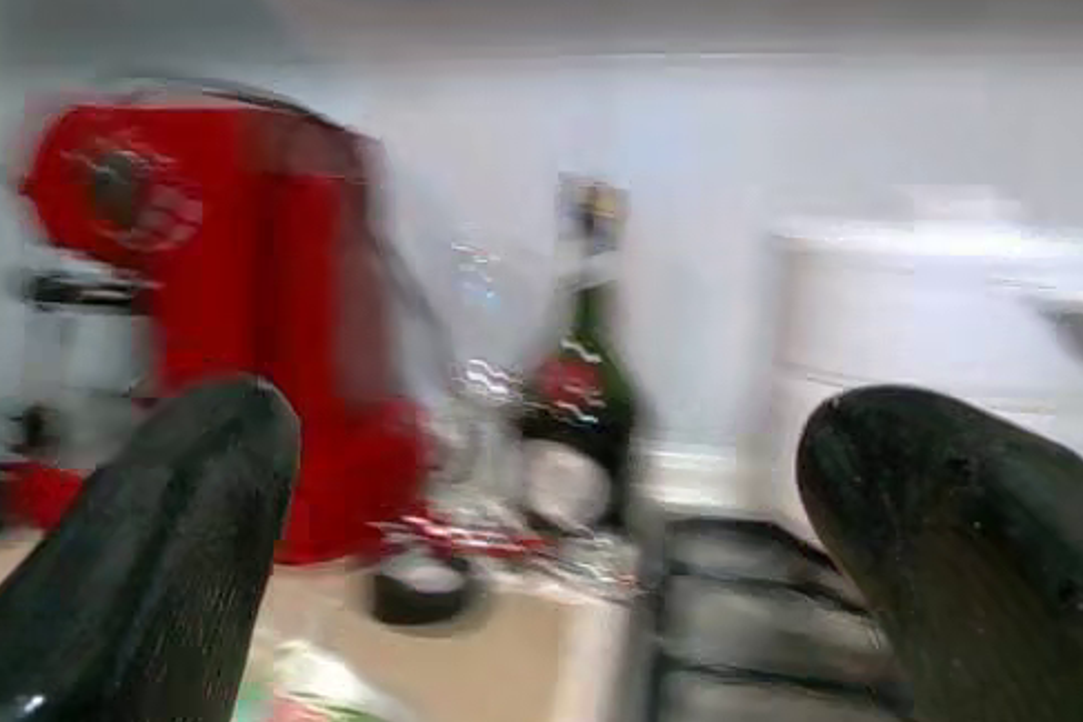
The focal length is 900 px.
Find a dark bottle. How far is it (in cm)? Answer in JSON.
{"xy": [579, 394], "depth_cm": 58.8}
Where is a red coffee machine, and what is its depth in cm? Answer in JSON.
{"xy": [216, 201], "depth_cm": 52.5}
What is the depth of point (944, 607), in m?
0.076
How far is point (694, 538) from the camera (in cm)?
55.9
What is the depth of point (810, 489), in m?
0.099
